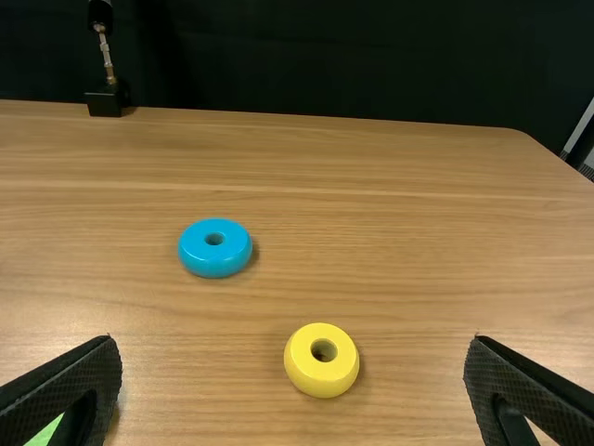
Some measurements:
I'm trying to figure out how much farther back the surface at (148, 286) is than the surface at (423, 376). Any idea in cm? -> 4.3 cm.
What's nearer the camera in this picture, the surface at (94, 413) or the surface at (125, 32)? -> The surface at (94, 413).
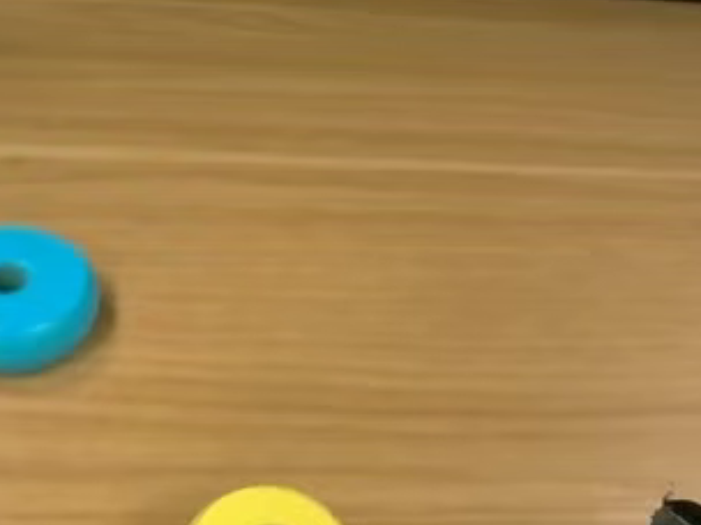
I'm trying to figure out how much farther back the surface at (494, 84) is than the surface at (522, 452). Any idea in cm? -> 21.4 cm.
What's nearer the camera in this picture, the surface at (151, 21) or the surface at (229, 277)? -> The surface at (229, 277).
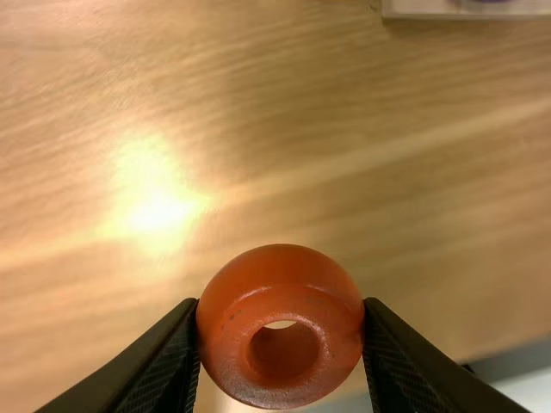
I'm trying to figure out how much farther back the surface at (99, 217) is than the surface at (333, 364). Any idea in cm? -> 10.8 cm.
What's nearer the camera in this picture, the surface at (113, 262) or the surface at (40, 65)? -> The surface at (40, 65).
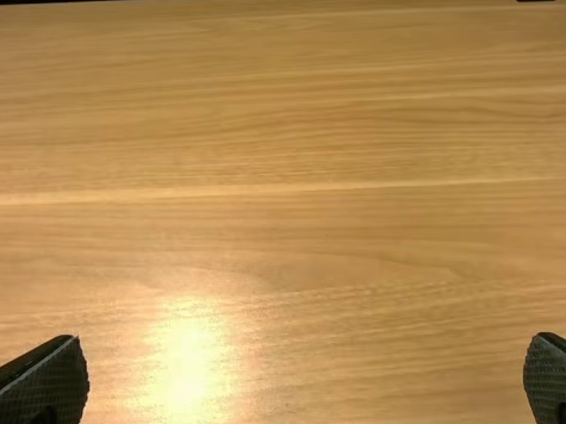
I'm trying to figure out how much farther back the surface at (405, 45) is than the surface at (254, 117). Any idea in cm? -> 7.8 cm.
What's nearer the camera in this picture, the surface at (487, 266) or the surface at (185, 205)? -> The surface at (487, 266).
